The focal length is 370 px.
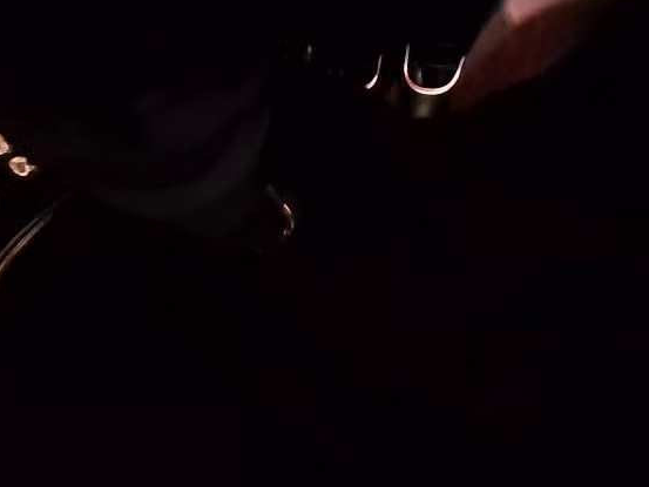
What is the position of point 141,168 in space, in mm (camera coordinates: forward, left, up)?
(62, 32, 13)

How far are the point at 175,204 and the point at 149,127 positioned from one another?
0.071ft

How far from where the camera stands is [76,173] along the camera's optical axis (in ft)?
0.207

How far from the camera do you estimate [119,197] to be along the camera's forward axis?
0.070m

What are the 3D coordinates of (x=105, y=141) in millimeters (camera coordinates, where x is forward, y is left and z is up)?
(56, 34, 16)

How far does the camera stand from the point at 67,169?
6.3 centimetres

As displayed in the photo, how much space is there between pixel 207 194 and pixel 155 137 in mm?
18

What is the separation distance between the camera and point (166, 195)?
0.072m

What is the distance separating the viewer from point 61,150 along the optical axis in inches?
2.27

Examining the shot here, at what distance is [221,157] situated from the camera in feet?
0.223

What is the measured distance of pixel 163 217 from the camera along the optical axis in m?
0.080

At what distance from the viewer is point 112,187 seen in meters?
0.066

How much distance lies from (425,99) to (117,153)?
0.092 metres

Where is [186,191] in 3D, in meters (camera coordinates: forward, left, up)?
(0.072, 0.027, 0.010)

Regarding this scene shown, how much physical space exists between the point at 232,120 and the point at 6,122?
34 mm

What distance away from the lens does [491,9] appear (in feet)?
0.275
